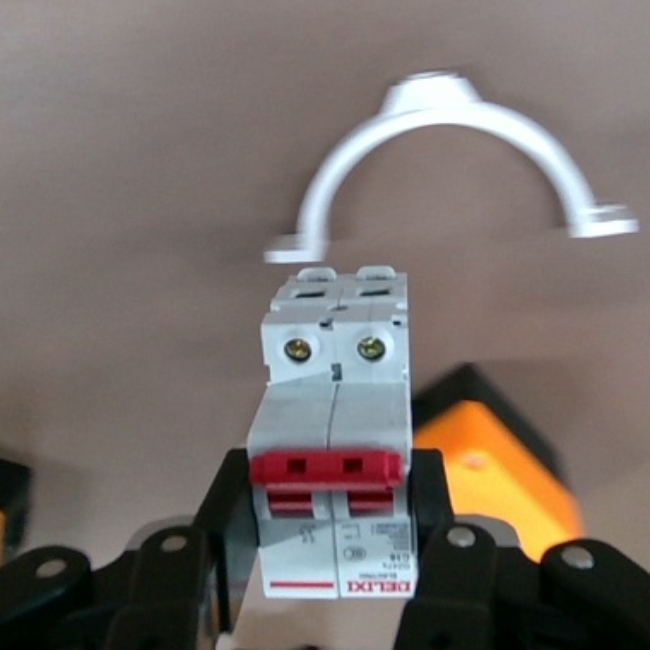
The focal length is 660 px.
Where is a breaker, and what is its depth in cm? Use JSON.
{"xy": [329, 440], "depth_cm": 14.3}
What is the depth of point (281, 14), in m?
0.26
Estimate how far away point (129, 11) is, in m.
0.27
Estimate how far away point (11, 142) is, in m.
0.30
